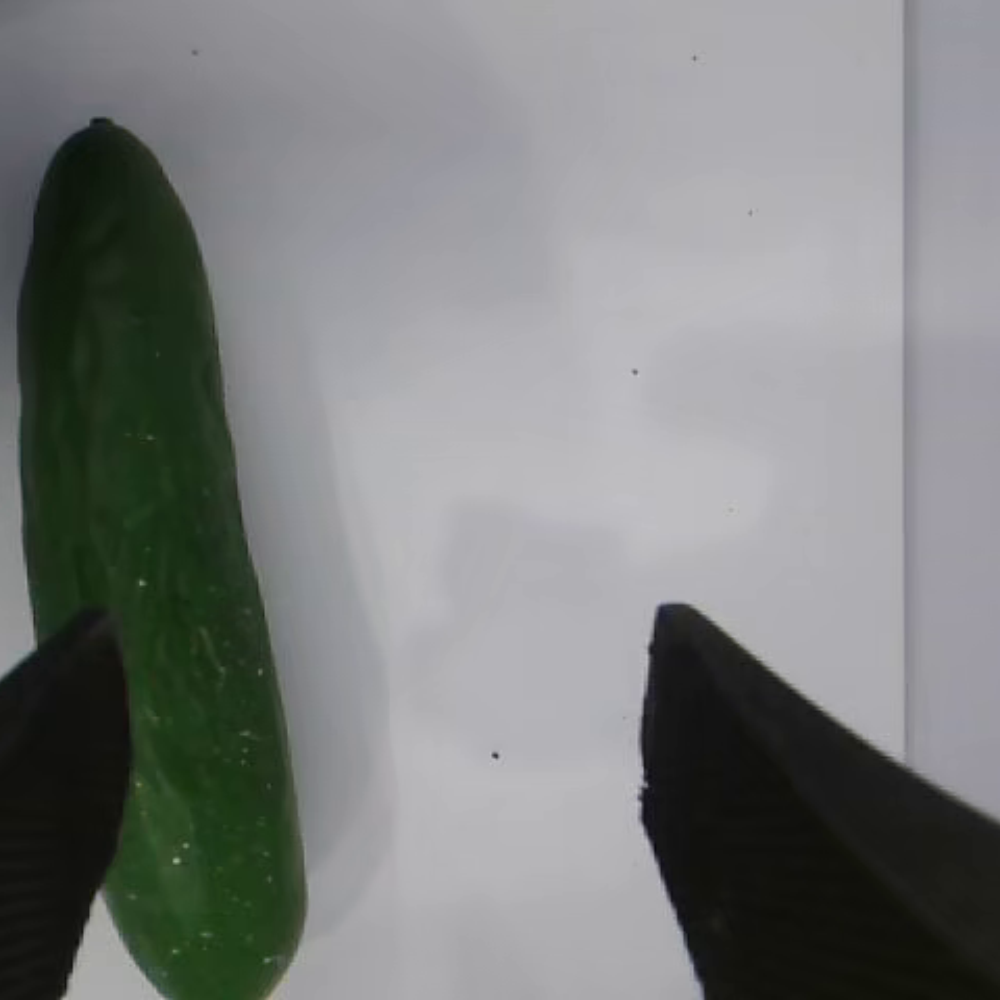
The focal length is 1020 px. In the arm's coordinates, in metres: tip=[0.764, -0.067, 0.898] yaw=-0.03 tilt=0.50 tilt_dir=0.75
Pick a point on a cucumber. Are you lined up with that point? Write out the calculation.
Cucumber: at (151, 586)
Going straight down, the gripper lands at: (250, 581)
Error right in the picture ~ -0.017 m
Error up in the picture ~ 0.001 m
Picture right, in the arm's axes = (cos(yaw), sin(yaw)) = (cos(-0.03), sin(-0.03)) = (1.000, -0.030)
Picture up, in the arm's axes = (-sin(yaw), cos(yaw)) = (0.030, 1.000)
Move = error right * picture right + error up * picture up = -0.017 * (1.000, -0.030) + 0.001 * (0.030, 1.000) = (-0.017, 0.002) m
Goal = tip + move = (0.764, -0.067) + (-0.017, 0.002) = (0.747, -0.065) m
Length of the move = sqrt((-0.017)**2 + 0.002**2) = 0.017 m
Lined up (within 0.02 m)? 0.017 < 0.02, so yes
